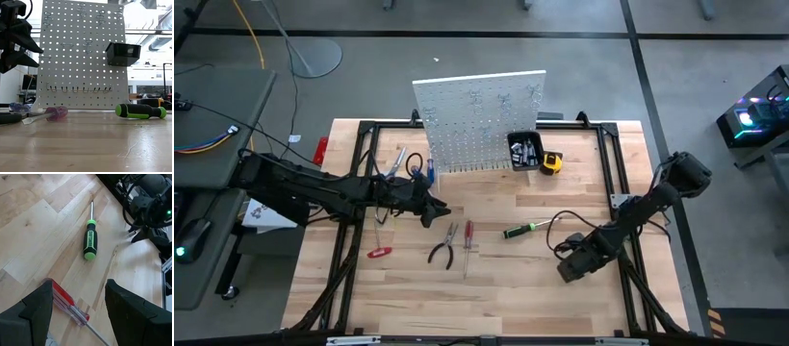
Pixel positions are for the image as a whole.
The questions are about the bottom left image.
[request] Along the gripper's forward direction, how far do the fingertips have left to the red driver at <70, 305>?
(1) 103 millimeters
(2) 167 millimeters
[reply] 1
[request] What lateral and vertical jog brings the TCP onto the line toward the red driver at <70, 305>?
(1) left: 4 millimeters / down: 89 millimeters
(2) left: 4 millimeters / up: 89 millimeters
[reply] 1
